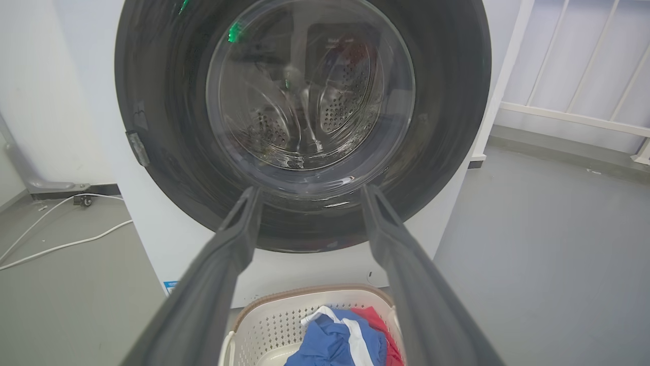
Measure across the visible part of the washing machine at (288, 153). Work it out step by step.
Real size ≈ 54.4 cm
Endpoints: (105, 153), (469, 153)
Size in pixels = 469 - 105 = 364 px
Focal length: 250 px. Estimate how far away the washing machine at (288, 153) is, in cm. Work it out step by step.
Depth = focal length * real size / size in pixels = 250 * 54.4 / 364 = 37.4 cm
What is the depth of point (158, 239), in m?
0.435
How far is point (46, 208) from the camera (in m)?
0.905
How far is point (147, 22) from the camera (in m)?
0.265
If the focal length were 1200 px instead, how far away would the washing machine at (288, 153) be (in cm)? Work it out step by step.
Depth = focal length * real size / size in pixels = 1200 * 54.4 / 364 = 179.3 cm
